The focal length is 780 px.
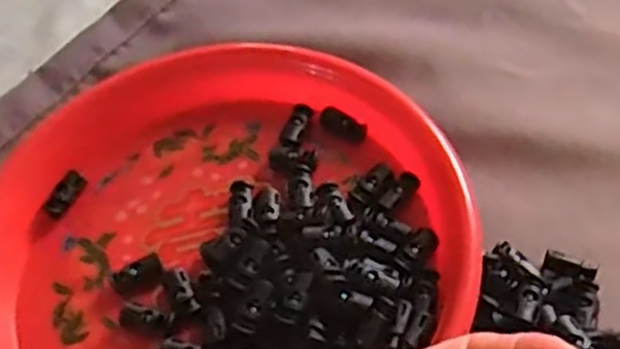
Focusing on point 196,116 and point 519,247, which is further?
point 196,116

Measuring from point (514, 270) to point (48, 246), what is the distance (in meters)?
0.251

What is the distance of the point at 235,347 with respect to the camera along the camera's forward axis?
38.2cm

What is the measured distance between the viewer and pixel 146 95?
453 mm

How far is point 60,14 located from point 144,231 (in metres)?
0.184

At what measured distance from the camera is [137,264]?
0.420m

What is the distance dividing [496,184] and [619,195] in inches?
2.67

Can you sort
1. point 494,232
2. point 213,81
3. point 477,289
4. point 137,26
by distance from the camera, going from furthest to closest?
1. point 137,26
2. point 213,81
3. point 494,232
4. point 477,289

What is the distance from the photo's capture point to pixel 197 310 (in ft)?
1.311

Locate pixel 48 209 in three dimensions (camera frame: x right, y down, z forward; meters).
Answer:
(-0.143, 0.020, 0.451)

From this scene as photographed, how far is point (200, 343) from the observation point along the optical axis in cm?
38.8

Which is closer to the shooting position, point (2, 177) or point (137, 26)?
point (2, 177)

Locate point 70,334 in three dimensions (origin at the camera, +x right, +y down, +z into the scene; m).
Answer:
(-0.120, 0.081, 0.411)

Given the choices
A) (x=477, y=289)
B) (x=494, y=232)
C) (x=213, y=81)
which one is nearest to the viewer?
(x=477, y=289)

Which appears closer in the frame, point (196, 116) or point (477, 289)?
point (477, 289)

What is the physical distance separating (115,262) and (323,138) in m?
0.133

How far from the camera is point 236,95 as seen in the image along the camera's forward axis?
46.1 centimetres

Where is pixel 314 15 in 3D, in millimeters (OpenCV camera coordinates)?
(4, -101, 503)

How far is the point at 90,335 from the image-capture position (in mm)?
409

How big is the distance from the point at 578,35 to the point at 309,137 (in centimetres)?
17.7

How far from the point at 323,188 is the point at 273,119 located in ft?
0.191

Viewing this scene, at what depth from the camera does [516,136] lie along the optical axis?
437 millimetres

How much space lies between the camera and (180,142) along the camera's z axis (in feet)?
1.529
